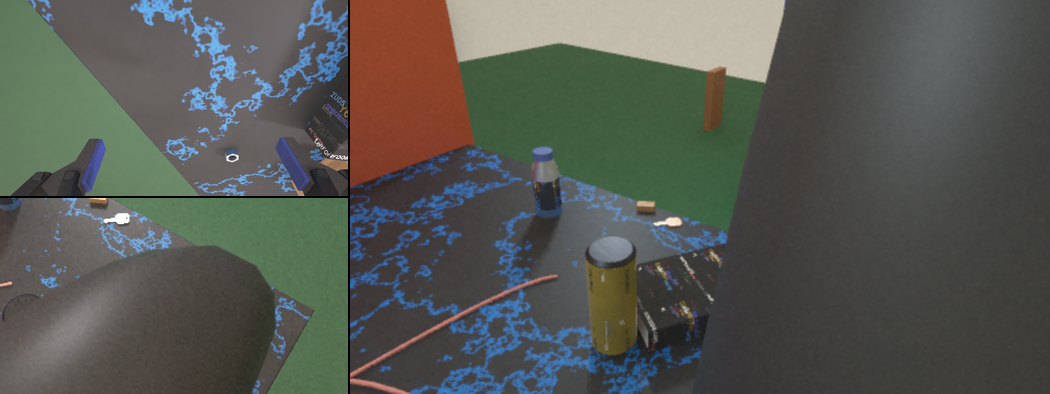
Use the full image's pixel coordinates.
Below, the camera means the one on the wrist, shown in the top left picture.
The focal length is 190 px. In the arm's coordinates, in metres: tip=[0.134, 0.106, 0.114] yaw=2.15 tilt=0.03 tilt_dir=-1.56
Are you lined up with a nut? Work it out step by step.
Nut: at (231, 157)
Spot straight below the gripper: (187, 92)
Error right in the picture ≈ 0.051 m
Error up in the picture ≈ -0.084 m
Picture right, in the arm's axes = (cos(yaw), sin(yaw)) = (cos(2.15), sin(2.15)) = (-0.547, 0.837)
Picture up, in the arm's axes = (-sin(yaw), cos(yaw)) = (-0.837, -0.547)
Move = error right × picture right + error up × picture up = 0.051 × (-0.547, 0.837) + (-0.084) × (-0.837, -0.547) = (0.042, 0.089) m
New position = tip + move = (0.134, 0.106) + (0.042, 0.089) = (0.176, 0.195) m
Distance to move = √(0.042² + 0.089²) = 0.098 m
Lined up (within 0.02 m)? 0.098 ≥ 0.02, so no
